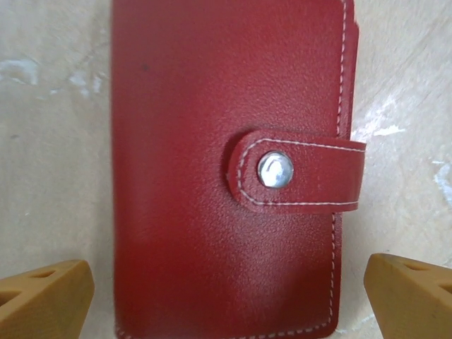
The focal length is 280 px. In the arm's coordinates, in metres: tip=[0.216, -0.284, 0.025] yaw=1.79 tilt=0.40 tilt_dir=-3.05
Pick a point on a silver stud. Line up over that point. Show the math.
Silver stud: at (275, 167)
Spot straight below the gripper: (225, 268)
Offset right in the image ≈ 0.012 m
Offset up in the image ≈ 0.035 m
Image right, in the arm's axes = (cos(yaw), sin(yaw)) = (cos(1.79), sin(1.79)) = (-0.217, 0.976)
Image up, in the arm's axes = (-sin(yaw), cos(yaw)) = (-0.976, -0.217)
Move = offset right × image right + offset up × image up = 0.012 × (-0.217, 0.976) + 0.035 × (-0.976, -0.217) = (-0.037, 0.004) m
Goal = tip + move = (0.216, -0.284) + (-0.037, 0.004) = (0.179, -0.280) m
Distance to move = √((-0.037)² + 0.004²) = 0.037 m
Lined up already (within 0.02 m)? 0.037 ≥ 0.02, so no
